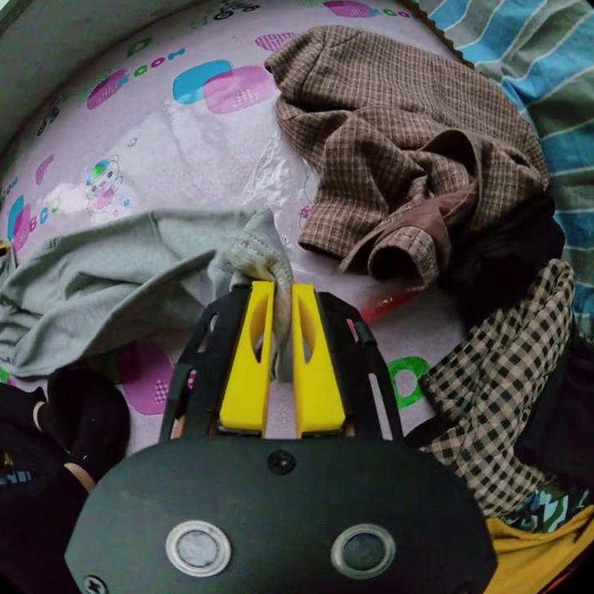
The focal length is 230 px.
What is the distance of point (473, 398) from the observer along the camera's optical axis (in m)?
0.299

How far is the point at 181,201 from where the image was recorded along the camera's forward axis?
1.179ft

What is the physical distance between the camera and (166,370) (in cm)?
36.5

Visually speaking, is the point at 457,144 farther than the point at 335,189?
No

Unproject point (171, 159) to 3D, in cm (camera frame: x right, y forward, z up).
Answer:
(-24.2, 35.6, 26.4)

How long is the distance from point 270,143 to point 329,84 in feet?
0.478

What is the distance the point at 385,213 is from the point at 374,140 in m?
0.102

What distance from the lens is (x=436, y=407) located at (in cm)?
33.0

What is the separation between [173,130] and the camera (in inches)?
13.92

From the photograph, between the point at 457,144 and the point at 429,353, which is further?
the point at 429,353

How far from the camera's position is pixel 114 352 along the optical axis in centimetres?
37.0

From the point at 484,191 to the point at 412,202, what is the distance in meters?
0.095

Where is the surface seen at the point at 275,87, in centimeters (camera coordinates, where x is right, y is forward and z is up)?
(-3.7, 34.7, 42.3)

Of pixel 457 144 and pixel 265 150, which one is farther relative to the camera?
pixel 265 150

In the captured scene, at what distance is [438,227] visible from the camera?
0.599 ft

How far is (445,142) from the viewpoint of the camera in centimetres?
22.4

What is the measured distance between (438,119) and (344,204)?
0.751 feet

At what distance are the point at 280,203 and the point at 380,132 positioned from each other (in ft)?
0.613

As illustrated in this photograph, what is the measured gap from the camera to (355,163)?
266mm

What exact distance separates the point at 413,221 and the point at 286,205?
219 millimetres

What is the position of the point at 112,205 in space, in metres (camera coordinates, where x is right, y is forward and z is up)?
(-0.383, 0.361, 0.184)
